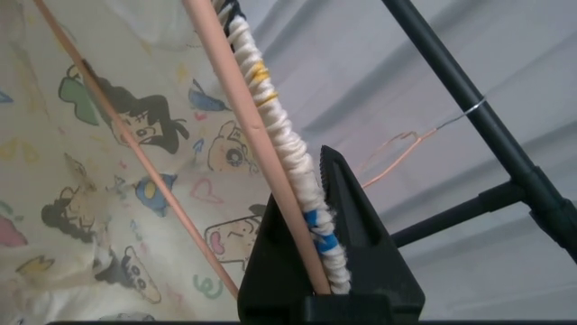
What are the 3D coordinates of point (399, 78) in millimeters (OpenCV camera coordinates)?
(378, -282, 978)

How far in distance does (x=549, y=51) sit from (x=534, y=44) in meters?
0.037

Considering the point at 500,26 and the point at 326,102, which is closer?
the point at 500,26

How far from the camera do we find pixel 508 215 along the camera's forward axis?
31.11 inches

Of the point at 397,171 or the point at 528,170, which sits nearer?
the point at 528,170

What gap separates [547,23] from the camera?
0.702m

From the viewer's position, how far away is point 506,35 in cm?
75.4

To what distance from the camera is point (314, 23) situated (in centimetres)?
115.3

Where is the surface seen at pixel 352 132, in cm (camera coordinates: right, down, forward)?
(27.0, -12.5, 121.4)

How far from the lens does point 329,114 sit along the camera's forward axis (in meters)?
1.250

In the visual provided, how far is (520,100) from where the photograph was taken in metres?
0.753

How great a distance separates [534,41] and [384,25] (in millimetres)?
403

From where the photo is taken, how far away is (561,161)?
71.9cm

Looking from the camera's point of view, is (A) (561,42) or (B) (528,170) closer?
(B) (528,170)

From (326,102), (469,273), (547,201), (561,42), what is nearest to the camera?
(547,201)

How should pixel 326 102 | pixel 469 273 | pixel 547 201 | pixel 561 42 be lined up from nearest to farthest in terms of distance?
pixel 547 201 < pixel 561 42 < pixel 469 273 < pixel 326 102

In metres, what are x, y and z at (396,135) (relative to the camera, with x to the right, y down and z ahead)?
(0.395, -0.096, 1.056)

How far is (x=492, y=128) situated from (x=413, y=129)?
682 mm

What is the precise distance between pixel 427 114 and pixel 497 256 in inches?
18.35

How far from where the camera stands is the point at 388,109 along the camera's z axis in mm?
1040

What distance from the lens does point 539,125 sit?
732 millimetres

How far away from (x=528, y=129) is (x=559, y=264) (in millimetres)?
351

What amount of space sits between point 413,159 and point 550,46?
0.442 metres
